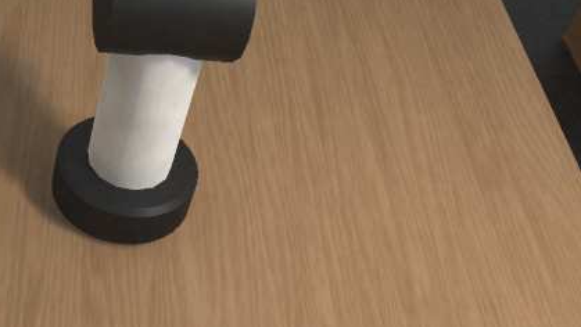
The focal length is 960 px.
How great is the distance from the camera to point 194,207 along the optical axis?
0.661 meters

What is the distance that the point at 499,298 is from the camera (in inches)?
27.00

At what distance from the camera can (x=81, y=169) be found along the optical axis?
23.88 inches

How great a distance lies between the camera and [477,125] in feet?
2.697

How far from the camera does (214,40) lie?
20.58 inches

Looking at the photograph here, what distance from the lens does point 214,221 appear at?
25.88 inches

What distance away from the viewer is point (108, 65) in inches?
22.13
